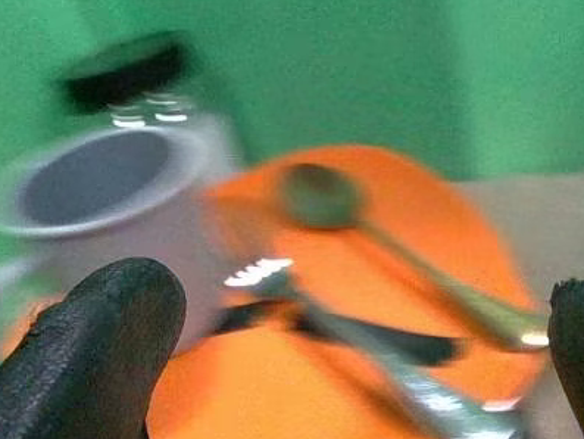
Tell me which of the surface at (325, 251) and the surface at (374, 398) sits nearer to the lens. Tell me briefly.
The surface at (374, 398), it seems.
How far away from the viewer does the surface at (78, 376) sit? Answer in a sentence.
It's about 6.8 centimeters away.
Work out how far the surface at (314, 239) is from the camera's viewpoint. Tell me briefly.
About 31.9 centimeters.
What's the camera depth reading for the surface at (575, 410)? Tell me briefly.
8.7 centimeters from the camera.
From the camera, how far is the surface at (397, 438)? Tell me briefly.
19.5 centimeters from the camera.
